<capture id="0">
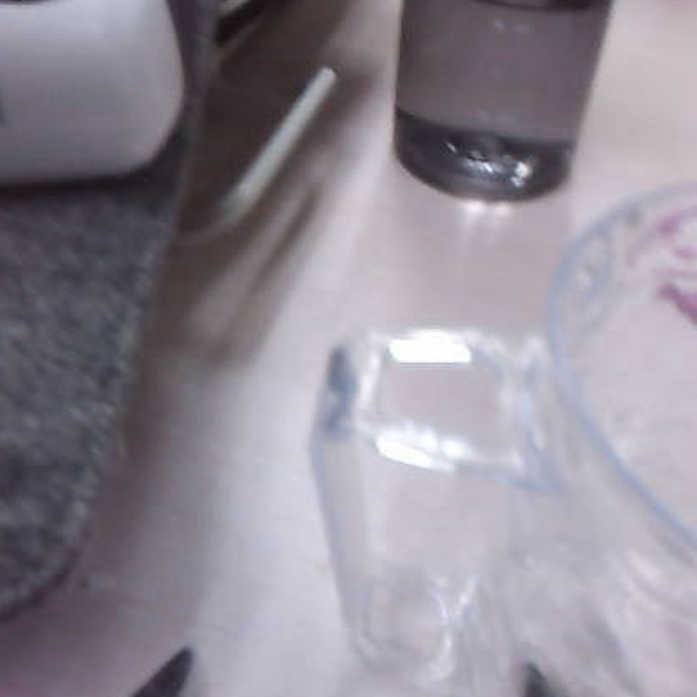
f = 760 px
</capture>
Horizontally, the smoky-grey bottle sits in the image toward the right.
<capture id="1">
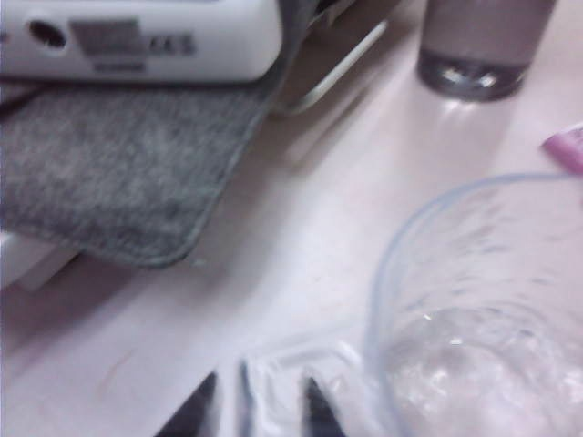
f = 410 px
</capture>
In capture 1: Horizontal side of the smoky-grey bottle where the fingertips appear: left
